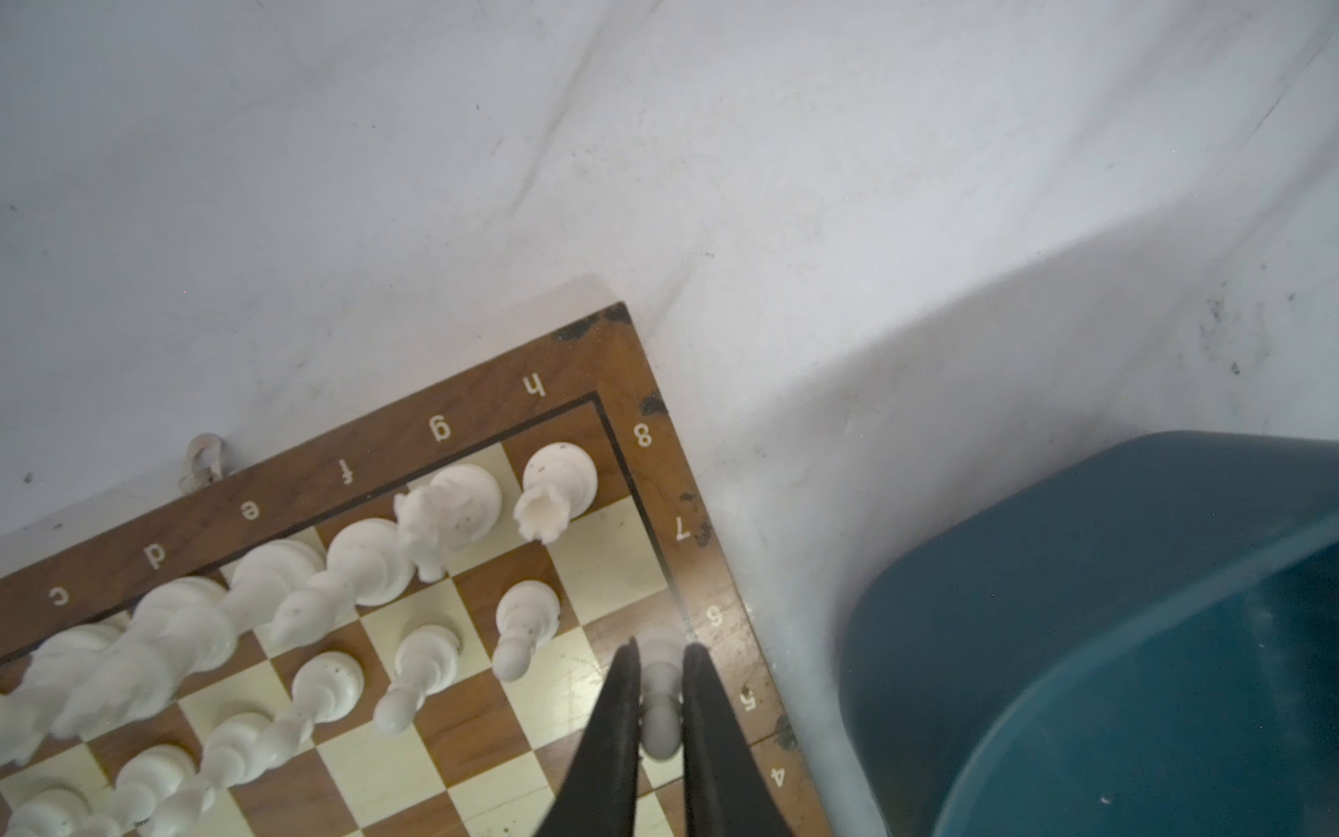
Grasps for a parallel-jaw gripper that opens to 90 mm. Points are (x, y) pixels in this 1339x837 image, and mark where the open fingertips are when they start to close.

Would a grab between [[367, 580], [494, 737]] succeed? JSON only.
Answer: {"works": false, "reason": "blocked"}

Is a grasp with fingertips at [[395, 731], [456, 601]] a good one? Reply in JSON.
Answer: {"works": true}

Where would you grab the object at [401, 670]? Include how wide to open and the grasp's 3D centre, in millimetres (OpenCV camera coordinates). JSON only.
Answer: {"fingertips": [[368, 680], [476, 644]], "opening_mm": 28, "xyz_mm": [-61, 60, 119]}

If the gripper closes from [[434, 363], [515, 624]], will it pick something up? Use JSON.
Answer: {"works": true}

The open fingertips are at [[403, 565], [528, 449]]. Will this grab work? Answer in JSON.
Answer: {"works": false, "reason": "blocked"}

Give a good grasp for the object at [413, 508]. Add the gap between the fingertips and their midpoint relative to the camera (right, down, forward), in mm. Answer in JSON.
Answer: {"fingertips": [[435, 414], [496, 585]], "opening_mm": 41, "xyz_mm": [-47, 21, 113]}

